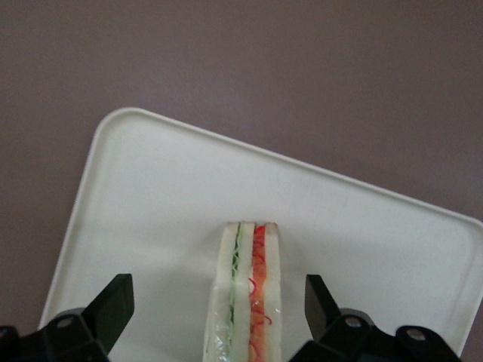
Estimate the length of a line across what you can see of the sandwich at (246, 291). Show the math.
Real span ≈ 4.7 cm
Endpoints: (211, 291), (280, 291)
Apparent span = 280 - 211 = 69 px
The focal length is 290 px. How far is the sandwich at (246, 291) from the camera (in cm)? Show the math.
Distance = focal length * real span / apparent span = 290 * 4.7 / 69 = 19.8 cm
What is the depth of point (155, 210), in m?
0.267
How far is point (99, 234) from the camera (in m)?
0.268
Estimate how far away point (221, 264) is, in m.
0.219
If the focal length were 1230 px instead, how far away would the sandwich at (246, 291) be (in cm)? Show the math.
Distance = focal length * real span / apparent span = 1230 * 4.7 / 69 = 83.8 cm
